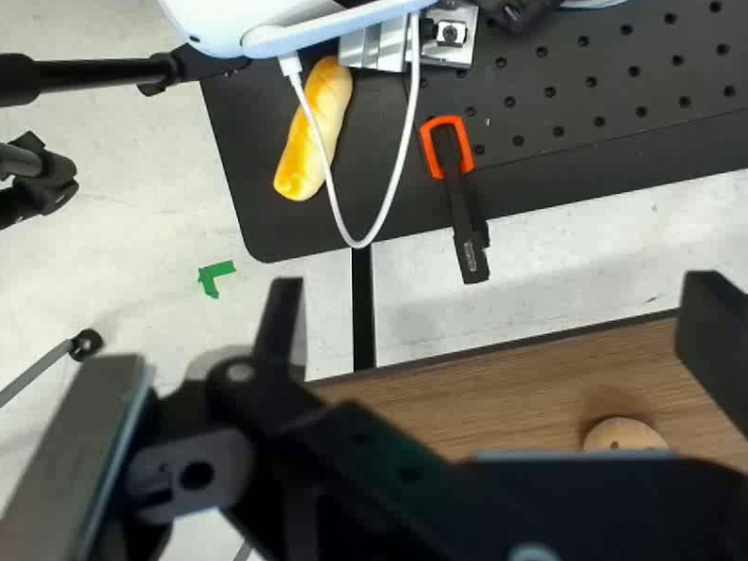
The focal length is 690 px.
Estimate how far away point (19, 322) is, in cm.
152.4
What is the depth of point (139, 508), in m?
0.105
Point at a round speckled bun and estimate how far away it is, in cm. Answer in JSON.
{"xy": [625, 434], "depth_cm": 48.3}
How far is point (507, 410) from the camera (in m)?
0.519
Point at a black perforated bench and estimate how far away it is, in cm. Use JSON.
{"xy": [625, 83], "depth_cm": 44.0}
